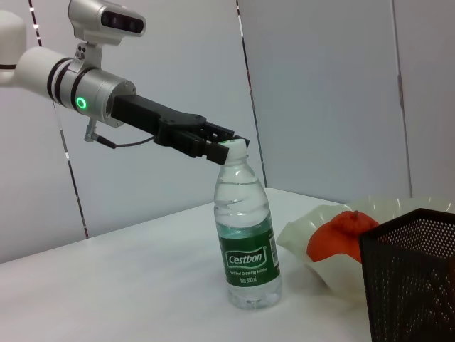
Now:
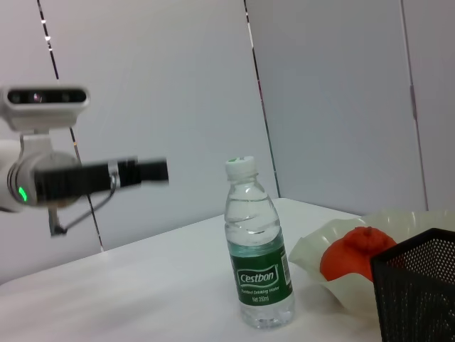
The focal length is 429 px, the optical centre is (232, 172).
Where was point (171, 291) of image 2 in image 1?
[158, 275]
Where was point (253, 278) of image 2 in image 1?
[241, 259]
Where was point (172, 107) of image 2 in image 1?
[160, 94]
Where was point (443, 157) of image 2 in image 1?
[429, 146]
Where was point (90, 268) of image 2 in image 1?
[76, 254]
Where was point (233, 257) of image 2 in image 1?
[222, 239]
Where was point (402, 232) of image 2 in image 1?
[387, 217]
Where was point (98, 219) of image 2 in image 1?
[84, 206]
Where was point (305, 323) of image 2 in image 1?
[292, 304]
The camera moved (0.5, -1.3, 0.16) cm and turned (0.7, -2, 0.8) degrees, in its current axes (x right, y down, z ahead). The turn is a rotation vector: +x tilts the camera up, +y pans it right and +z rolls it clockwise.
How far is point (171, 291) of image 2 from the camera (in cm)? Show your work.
Match in image 1: (158, 275)
Lens distortion: small
Corrected for the turn = (158, 275) rotated by (-0.7, 2, -0.8) degrees = (175, 281)
Shift in y = 281 - 291 = -10 px
Pixels from centre = 281 - 172 = 109 px
Depth = (focal length * move down - pixels from centre * move ahead) / shift = (429 * (-1.3) - 109 * 0.16) / (-10) = (-557.7 - 17.44) / (-10) = -575.14 / (-10) = 57.5 cm
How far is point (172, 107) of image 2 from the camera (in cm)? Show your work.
Match in image 1: (160, 94)
Lens distortion: small
Corrected for the turn = (160, 94) rotated by (-0.7, 2, -0.8) degrees = (174, 101)
Shift in y = 101 - 107 = -6 px, too small to triangulate
Estimated depth: about 86.4 cm
